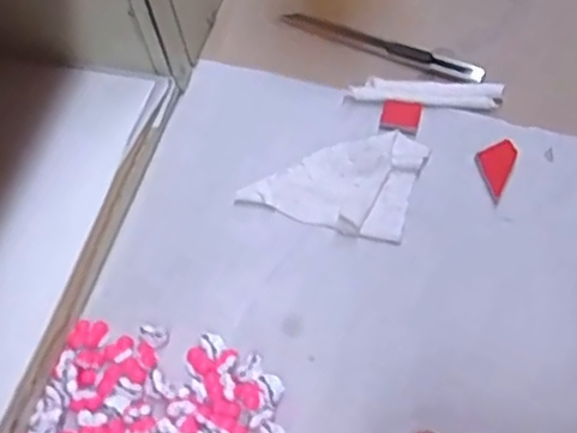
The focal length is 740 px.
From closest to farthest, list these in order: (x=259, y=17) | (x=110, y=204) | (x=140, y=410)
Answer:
(x=140, y=410) → (x=110, y=204) → (x=259, y=17)

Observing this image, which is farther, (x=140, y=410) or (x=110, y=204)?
(x=110, y=204)

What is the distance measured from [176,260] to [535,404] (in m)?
0.19

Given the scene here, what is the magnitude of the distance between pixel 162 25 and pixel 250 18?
0.337 feet

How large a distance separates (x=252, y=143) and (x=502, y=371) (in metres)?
0.18

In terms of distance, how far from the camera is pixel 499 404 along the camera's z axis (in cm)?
33.9

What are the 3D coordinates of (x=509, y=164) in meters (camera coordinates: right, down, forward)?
(0.121, -0.028, 0.398)

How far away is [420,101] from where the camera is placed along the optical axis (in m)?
0.42

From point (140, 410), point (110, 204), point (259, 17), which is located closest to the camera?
point (140, 410)

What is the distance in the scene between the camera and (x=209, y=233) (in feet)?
1.32

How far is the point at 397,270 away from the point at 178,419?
0.13 metres

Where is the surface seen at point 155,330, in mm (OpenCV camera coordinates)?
(-64, 55, 371)

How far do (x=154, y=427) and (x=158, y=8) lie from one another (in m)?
0.21

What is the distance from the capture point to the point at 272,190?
401mm

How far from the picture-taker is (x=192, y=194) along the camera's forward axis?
41.5cm

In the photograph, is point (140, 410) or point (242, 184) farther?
point (242, 184)

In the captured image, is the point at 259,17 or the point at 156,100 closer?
the point at 156,100

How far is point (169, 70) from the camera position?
42.7 cm

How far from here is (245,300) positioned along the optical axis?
376 mm

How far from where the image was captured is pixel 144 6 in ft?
1.26

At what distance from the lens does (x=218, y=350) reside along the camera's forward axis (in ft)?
1.19

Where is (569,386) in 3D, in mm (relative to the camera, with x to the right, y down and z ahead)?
(130, 79, 339)

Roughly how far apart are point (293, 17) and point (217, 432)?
261 mm
